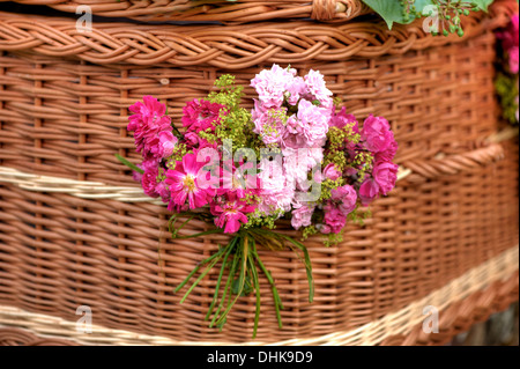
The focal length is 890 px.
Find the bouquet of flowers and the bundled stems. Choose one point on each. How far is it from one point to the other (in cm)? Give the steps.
Bouquet of flowers: at (261, 171), depth ≈ 70.9 cm
Bundled stems: at (242, 272), depth ≈ 75.1 cm
Difference in the image plane ≈ 8.6 cm
Depth difference = 75.1 - 70.9 = 4.2 cm
Straight-line distance = √(difference in the image plane² + depth difference²) = √(8.6² + 4.2²) = 9.6 cm
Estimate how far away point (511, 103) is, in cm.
93.9
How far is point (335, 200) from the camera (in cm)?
73.8
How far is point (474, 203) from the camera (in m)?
0.924
